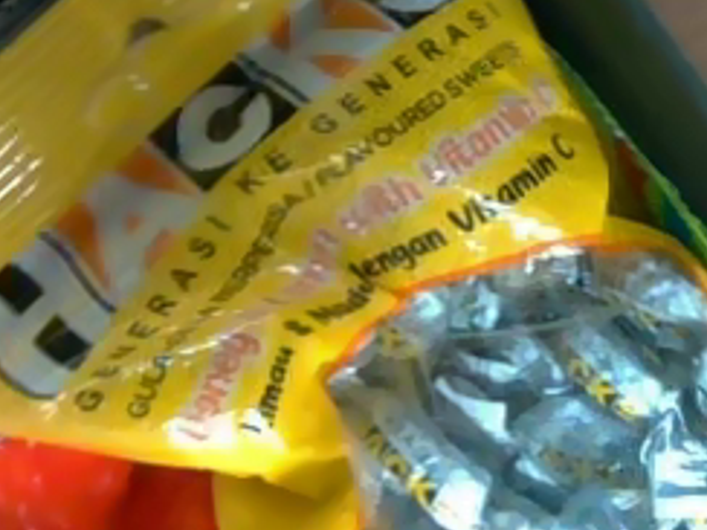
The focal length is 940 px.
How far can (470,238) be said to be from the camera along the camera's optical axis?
138mm

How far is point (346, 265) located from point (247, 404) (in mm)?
24

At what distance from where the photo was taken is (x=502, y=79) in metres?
0.139

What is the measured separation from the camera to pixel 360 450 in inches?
5.61

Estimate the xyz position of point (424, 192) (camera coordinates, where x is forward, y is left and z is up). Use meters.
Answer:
(0.136, -0.010, 0.010)

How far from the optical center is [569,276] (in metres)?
0.143

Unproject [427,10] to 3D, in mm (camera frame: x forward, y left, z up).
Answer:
(141, -11, 37)

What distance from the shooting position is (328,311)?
0.455 feet

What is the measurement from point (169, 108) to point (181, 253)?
0.021m

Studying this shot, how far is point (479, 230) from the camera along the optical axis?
138mm

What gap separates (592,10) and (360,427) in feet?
0.232

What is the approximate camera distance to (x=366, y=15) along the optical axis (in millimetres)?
142

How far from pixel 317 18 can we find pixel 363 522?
0.244ft

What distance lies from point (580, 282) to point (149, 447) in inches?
2.63

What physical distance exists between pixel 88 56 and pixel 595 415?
0.288 feet

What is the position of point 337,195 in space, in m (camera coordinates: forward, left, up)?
(0.137, 0.002, 0.010)

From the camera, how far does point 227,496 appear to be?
6.04 inches

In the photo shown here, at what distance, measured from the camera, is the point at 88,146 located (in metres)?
0.142
